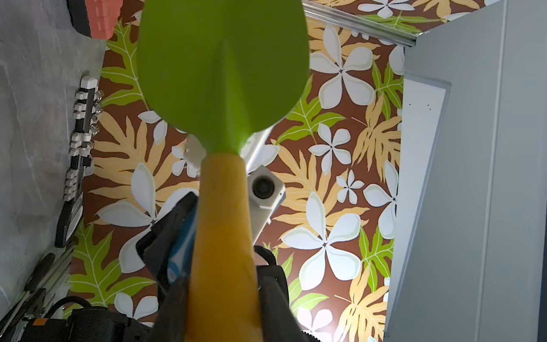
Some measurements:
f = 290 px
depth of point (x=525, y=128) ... 1849 millimeters
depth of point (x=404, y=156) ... 1209 millimeters
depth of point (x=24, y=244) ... 367 millimeters
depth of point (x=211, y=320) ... 77 millimeters
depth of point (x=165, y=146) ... 732 millimeters
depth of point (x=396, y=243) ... 1256 millimeters
